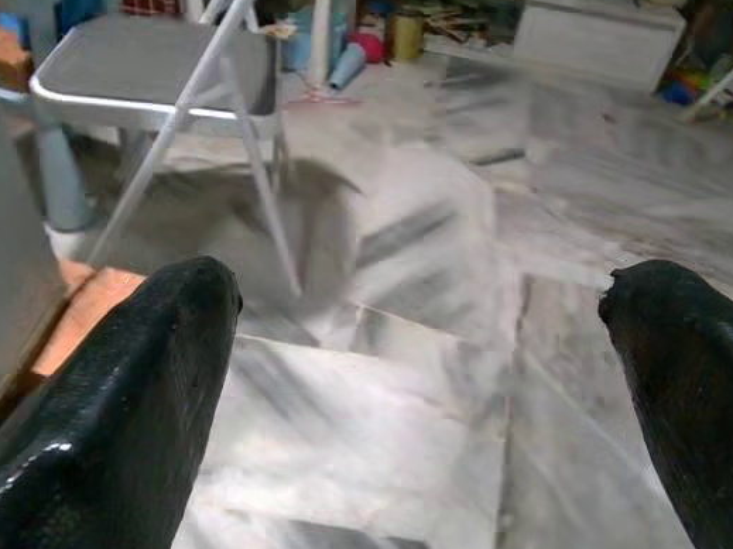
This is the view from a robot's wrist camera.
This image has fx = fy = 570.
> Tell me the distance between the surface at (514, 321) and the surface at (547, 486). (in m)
roughly 0.350 metres
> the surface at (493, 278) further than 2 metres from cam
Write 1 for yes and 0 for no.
0
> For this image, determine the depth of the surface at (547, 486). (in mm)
About 921 millimetres from the camera.
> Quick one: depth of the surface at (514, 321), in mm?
Depth: 1168 millimetres.
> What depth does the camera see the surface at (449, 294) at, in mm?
Looks like 1205 millimetres.
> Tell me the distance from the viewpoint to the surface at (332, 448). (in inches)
36.4 inches from the camera.
